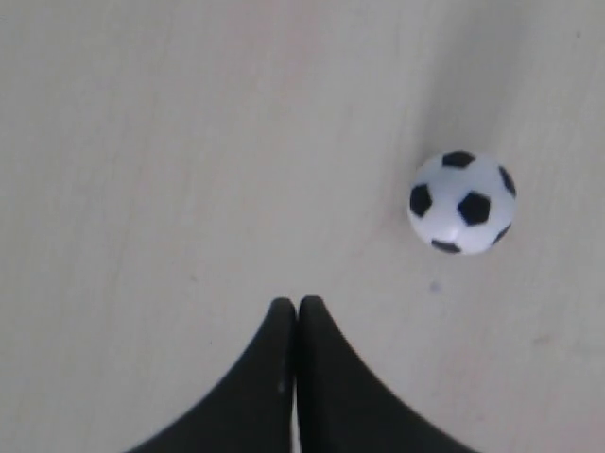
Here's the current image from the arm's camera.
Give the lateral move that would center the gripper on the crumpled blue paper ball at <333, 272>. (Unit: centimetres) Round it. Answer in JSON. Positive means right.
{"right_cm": null}

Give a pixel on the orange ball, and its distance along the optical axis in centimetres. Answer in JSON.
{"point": null, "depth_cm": null}

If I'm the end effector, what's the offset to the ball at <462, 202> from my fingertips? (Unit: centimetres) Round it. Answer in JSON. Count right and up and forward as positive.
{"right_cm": 5, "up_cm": 2, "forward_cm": 4}

